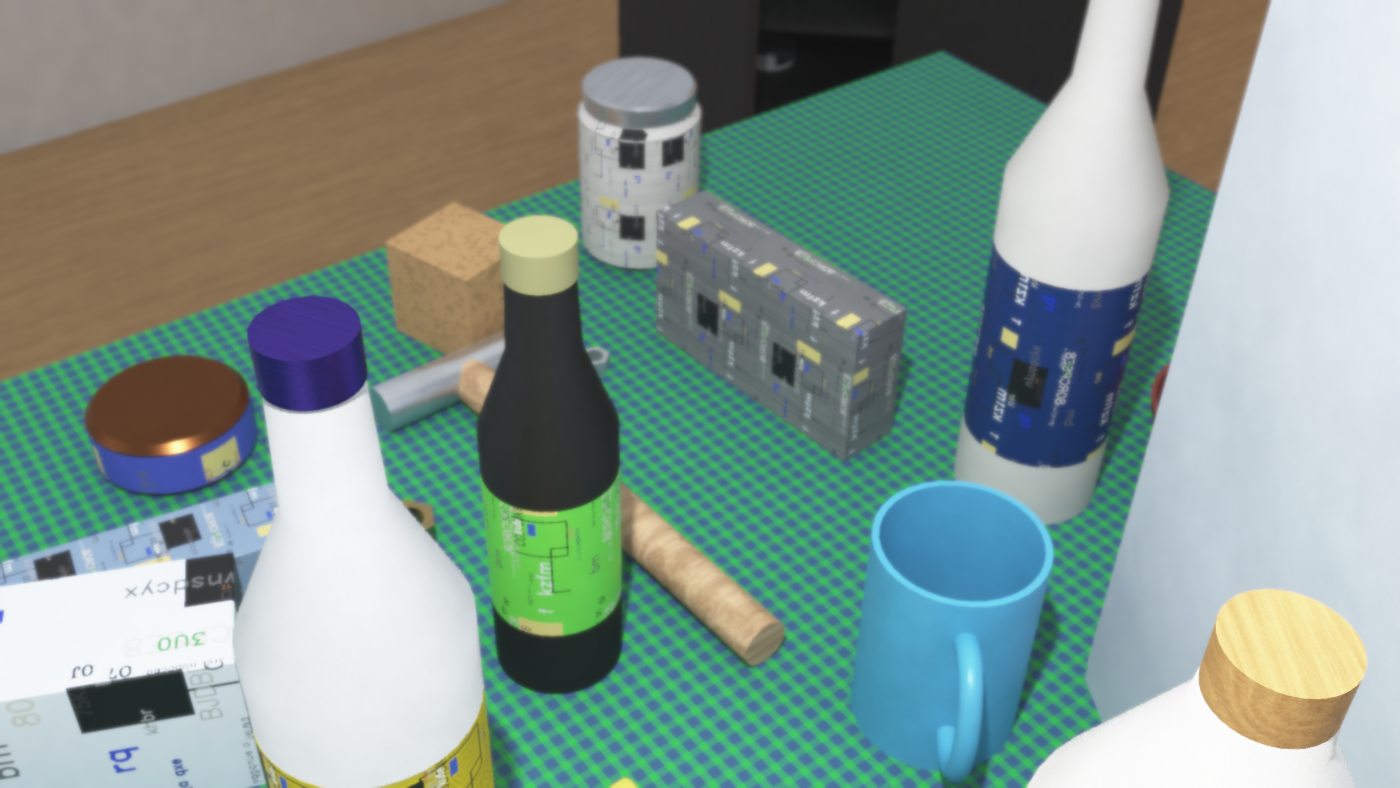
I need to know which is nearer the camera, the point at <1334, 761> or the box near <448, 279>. The point at <1334, 761>
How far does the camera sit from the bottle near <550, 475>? Around 23.8 inches
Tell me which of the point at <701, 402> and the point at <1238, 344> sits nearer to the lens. The point at <1238, 344>
